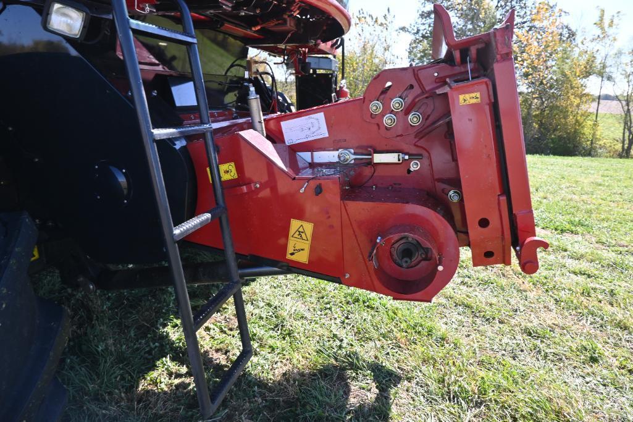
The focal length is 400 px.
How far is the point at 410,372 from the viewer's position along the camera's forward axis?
7.57ft

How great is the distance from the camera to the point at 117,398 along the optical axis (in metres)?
2.13

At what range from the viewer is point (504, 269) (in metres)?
3.54

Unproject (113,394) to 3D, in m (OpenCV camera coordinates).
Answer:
(-1.09, 0.99, 2.15)

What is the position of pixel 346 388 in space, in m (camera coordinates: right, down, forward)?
(0.16, 0.99, 2.21)

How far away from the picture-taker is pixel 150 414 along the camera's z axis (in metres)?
2.04

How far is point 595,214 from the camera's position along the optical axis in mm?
5227

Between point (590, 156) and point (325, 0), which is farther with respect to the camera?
point (590, 156)

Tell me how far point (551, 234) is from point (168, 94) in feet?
13.9

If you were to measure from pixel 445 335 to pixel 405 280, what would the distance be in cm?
84

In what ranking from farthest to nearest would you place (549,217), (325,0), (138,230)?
(549,217)
(325,0)
(138,230)

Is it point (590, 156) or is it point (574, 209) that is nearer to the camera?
point (574, 209)

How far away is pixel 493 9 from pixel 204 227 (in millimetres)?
22028

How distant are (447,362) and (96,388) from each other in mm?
1985

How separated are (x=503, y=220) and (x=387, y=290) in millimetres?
639

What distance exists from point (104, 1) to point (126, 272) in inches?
55.2

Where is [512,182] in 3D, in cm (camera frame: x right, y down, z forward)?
(90, -13, 183)

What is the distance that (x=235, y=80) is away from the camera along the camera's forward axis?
3764mm

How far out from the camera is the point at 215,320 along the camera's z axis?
9.18 feet

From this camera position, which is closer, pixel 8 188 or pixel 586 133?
pixel 8 188

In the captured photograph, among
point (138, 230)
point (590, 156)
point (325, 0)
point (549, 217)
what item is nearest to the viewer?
point (138, 230)

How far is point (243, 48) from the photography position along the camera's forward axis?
158 inches

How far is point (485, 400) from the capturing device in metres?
2.10
